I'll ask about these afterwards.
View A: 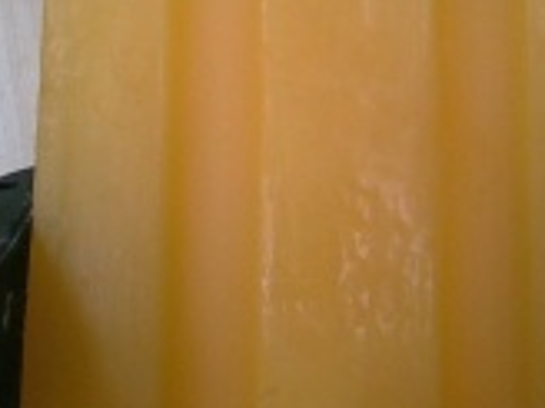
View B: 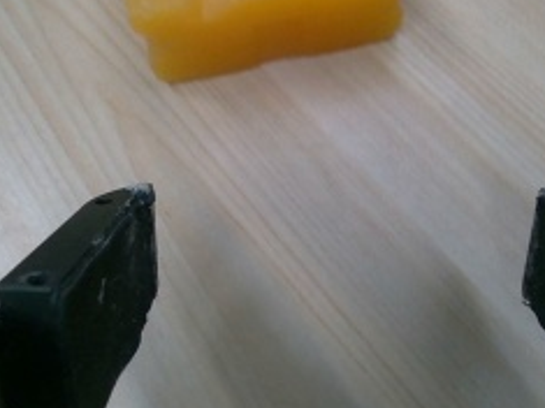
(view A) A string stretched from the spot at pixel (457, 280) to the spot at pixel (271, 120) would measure 2.5 cm.
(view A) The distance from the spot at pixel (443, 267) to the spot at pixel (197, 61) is 3.4 cm.
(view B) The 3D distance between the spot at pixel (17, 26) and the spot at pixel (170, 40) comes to 6.4 cm.
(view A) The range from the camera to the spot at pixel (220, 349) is 7.5 cm.
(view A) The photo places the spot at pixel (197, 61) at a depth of 7.7 cm.
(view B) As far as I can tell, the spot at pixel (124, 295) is 8.1 cm from the camera.
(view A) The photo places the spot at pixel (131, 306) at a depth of 7.5 cm.
